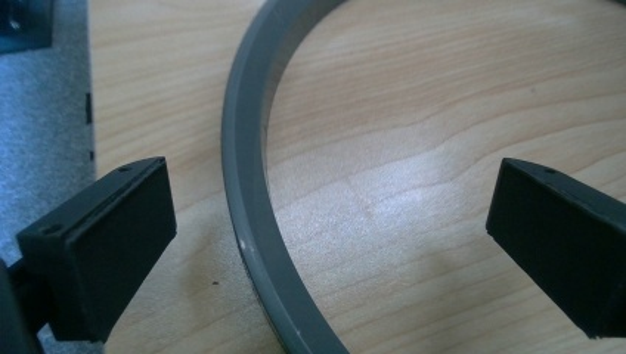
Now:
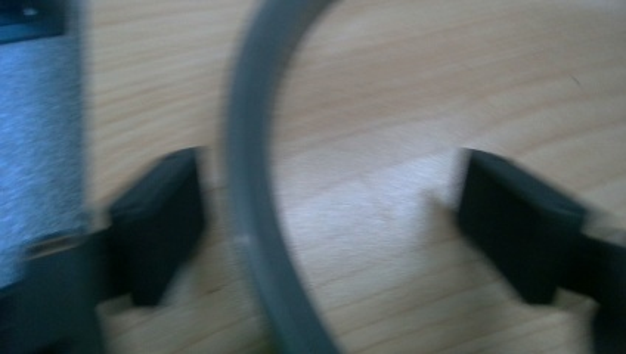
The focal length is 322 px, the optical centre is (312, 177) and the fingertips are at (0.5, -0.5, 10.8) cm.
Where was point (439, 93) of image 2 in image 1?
[413, 103]
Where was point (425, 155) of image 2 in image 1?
[403, 158]
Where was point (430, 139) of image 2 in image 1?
[407, 144]
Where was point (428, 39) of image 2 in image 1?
[403, 53]
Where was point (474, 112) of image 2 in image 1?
[445, 120]
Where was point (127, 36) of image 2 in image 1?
[127, 53]
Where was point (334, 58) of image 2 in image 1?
[319, 73]
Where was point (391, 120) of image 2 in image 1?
[372, 127]
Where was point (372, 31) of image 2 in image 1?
[353, 48]
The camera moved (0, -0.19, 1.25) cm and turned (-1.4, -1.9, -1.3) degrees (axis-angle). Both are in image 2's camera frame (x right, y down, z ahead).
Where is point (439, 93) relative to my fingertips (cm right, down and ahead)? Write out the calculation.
Same point in image 1: (413, 103)
Lens distortion: small
Corrected for the turn = (413, 103) rotated by (1.4, 1.9, 1.3) degrees = (427, 96)
Disparity in x = 427 − 439 = -12 px
Pixels from centre = 427 − 312 = 115 px
Depth = (focal length × move right − pixels from centre × move ahead) / disparity = (322 × 0 − 115 × 1.25) / (-12) = (0 − 143.75) / (-12) = -143.75 / (-12) = 12.0 cm
Right of the camera = (x − centre x) × depth / focal length = (439 − 312) × 12.0 / 322 = 4.7 cm
Down from the camera = (y − centre y) × depth / focal length = (93 − 177) × 12.0 / 322 = -3.1 cm
From the fingertips = (right, down, depth) − fingertips = (4.7, -3.1, 12.0) − (0.5, -0.5, 10.8) = (4.2, -2.6, 1.2) cm
If I closed now, would that point be between the fingertips? no
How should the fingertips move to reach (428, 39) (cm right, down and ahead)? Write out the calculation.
Same point in image 1: (403, 53)
Lens distortion: small
Corrected for the turn = (403, 53) rotated by (1.4, 1.9, 1.3) degrees = (419, 45)
Disparity in x = 419 − 428 = -9 px, too small to triangulate
Depth ≈ 13.5 cm
Right of the camera = (x − centre x) × depth / focal length = (428 − 312) × 13.5 / 322 = 4.9 cm
Down from the camera = (y − centre y) × depth / focal length = (39 − 177) × 13.5 / 322 = -5.8 cm
From the fingertips = (right, down, depth) − fingertips = (4.9, -5.8, 13.5) − (0.5, -0.5, 10.8) = (4.4, -5.3, 2.7) cm
If I closed now, would that point be between the fingertips? no
